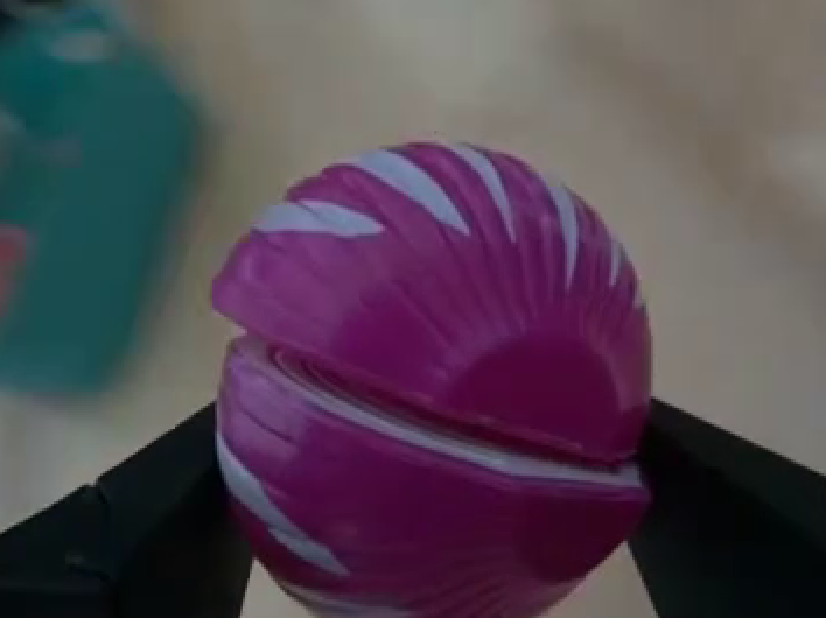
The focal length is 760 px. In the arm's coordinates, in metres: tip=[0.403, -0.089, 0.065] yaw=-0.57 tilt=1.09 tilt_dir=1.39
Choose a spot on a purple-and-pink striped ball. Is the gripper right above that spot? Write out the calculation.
Purple-and-pink striped ball: pixel (430, 388)
Where the gripper would land: (436, 428)
Gap right in the image ≈ 0.019 m
Gap up in the image ≈ -0.014 m (measured in the arm's xy plane; from this camera angle, the point appears above the landing spot)
Image right, in the arm's axes = (cos(yaw), sin(yaw)) = (cos(-0.57), sin(-0.57)) = (0.842, -0.540)
Image up, in the arm's axes = (-sin(yaw), cos(yaw)) = (0.540, 0.842)
Move = gap right · image right + gap up · image up = 0.019 · (0.842, -0.540) + (-0.014) · (0.540, 0.842) = (0.008, -0.022) m
Target = tip + move = (0.403, -0.089) + (0.008, -0.022) = (0.411, -0.111) m
Distance to move = √(0.008² + (-0.022)²) = 0.023 m
Lined up (within 0.02 m)? 0.023 ≥ 0.02, so no
